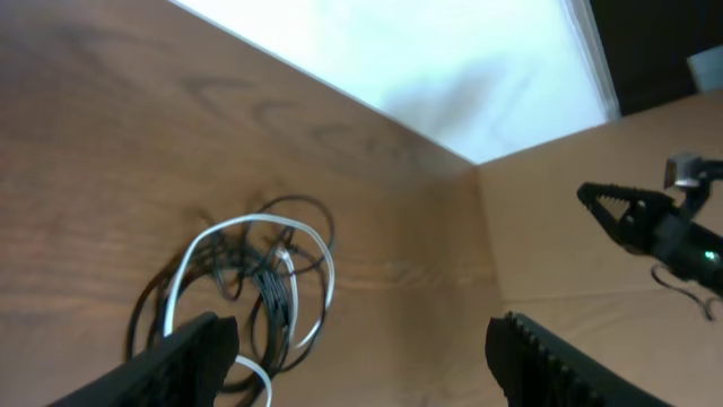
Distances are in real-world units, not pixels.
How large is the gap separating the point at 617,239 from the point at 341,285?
35.7 cm

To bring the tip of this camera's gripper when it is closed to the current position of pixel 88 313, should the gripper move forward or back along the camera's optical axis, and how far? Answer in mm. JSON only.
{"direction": "forward", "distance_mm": 203}

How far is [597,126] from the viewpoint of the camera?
0.949 meters

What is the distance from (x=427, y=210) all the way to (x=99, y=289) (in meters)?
0.622

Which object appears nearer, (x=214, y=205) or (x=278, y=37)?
(x=214, y=205)

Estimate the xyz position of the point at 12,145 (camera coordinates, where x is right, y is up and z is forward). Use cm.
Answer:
(-27.7, 4.7, 28.7)

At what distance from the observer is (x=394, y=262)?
663mm

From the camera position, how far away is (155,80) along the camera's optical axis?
15.38 inches

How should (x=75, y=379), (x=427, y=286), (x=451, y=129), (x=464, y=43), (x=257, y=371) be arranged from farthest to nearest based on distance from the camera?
1. (x=451, y=129)
2. (x=427, y=286)
3. (x=464, y=43)
4. (x=257, y=371)
5. (x=75, y=379)

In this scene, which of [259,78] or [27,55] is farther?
[259,78]

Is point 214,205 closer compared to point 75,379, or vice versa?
point 75,379

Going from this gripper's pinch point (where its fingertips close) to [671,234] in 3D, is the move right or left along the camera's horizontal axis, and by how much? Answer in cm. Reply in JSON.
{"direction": "right", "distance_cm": 32.3}

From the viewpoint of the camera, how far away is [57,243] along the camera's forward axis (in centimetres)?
29.3

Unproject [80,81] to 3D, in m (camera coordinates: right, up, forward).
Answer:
(-0.261, 0.113, 0.335)

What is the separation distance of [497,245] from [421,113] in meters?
0.494

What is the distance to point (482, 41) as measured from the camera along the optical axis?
583mm

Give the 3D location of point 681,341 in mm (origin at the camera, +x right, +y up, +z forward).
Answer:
(694, -301, 793)

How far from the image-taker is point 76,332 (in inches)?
11.38

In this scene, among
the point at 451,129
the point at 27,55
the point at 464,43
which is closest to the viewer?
the point at 27,55

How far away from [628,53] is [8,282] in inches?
39.27

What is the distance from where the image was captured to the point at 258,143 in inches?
18.91

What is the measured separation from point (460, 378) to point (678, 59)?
32.59 inches

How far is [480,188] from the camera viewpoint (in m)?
1.108

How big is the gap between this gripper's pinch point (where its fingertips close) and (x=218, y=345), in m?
0.037

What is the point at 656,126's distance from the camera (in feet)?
2.863

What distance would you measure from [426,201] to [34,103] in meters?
0.663

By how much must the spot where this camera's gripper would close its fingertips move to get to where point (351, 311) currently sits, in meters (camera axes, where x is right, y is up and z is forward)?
(-0.017, -0.125, 0.449)
